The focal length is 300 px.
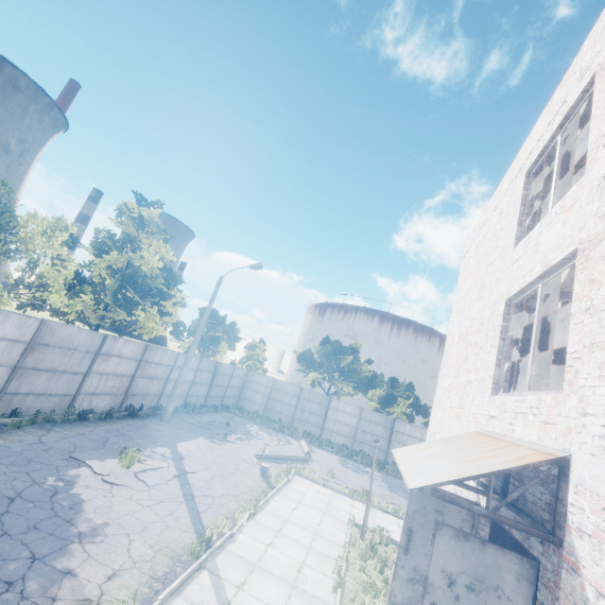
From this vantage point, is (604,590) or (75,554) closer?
(604,590)

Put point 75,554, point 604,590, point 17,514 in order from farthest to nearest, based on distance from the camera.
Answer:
point 17,514 > point 75,554 > point 604,590

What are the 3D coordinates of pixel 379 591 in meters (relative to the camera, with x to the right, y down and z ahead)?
(2.02, 7.59, 7.95)

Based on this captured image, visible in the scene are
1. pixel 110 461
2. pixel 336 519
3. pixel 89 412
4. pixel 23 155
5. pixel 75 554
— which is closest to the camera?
pixel 75 554

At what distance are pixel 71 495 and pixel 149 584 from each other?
358 cm

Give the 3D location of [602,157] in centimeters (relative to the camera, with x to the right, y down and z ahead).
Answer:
(401, -194, 404)

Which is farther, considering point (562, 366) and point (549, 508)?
point (562, 366)

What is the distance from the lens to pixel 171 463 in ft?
38.0

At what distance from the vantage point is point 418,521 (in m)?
5.88

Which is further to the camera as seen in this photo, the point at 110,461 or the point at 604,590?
the point at 110,461

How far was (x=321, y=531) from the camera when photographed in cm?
1014

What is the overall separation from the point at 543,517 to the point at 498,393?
2.87 meters

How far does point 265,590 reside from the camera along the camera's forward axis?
262 inches

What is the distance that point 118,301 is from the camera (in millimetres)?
15367

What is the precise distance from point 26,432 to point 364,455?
22253mm

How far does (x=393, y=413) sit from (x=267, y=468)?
22.0 metres

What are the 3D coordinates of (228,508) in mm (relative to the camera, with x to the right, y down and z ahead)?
(-2380, 6595, 9703)

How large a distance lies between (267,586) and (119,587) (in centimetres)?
309

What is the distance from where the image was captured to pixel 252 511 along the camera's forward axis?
966 cm

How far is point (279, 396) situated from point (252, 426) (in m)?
6.31

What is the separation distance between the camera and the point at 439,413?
34.7 ft

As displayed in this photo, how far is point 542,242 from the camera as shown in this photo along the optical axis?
5738mm

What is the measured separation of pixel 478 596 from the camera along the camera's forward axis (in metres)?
3.65
